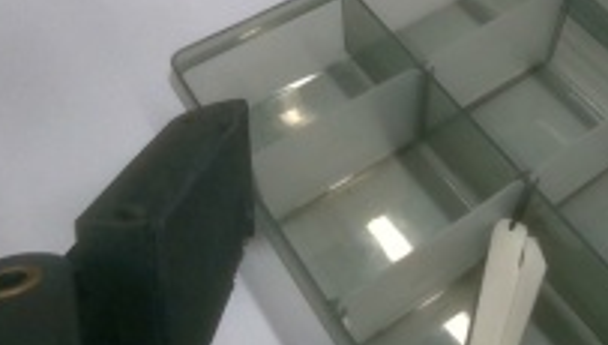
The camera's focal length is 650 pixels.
Looking at this photo, would you say the spot at pixel 202,199 is nearer to the camera than the spot at pixel 390,25?
yes
Please estimate how far the spot at pixel 540,328 lies from the spot at pixel 372,145. (in cm)
7.7 centimetres
Need the farther of the spot at pixel 540,328 and the spot at pixel 43,61 from the camera.
the spot at pixel 43,61
which one is more distant the spot at pixel 106,1 or the spot at pixel 112,286
the spot at pixel 106,1
Quick one: depth of the spot at pixel 372,145 (cm)?
21.6 centimetres
